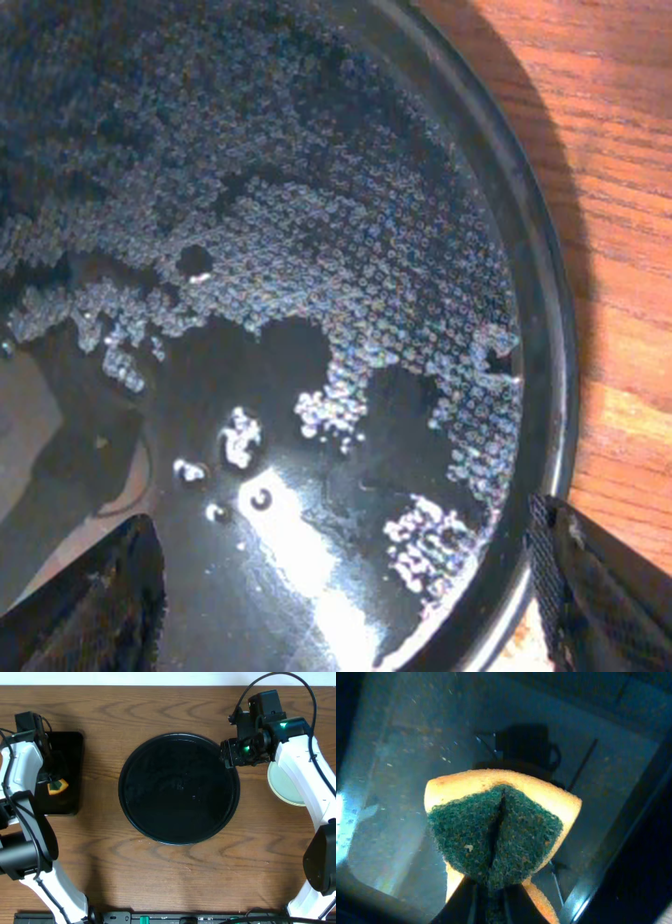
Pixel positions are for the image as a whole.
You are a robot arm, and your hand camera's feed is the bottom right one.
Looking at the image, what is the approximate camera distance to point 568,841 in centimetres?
13.6

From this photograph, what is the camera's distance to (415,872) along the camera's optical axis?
0.149 metres

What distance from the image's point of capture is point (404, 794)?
0.446 feet

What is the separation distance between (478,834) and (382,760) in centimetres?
9.3

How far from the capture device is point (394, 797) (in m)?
0.137

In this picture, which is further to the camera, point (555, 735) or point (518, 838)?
point (555, 735)

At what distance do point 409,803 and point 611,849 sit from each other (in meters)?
0.124

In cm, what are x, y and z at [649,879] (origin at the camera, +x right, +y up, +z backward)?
(6.9, -3.9, -11.2)

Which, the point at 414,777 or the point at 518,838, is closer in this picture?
the point at 518,838

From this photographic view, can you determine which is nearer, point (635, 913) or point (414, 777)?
point (635, 913)

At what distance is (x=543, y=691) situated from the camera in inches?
4.65

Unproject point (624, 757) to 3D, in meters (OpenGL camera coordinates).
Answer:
(0.063, 0.022, -0.123)

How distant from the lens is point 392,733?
0.128 meters

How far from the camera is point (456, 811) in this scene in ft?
0.245

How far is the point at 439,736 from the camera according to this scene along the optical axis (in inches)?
4.99

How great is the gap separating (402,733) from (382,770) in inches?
1.02

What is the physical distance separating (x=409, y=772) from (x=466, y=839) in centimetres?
7.9
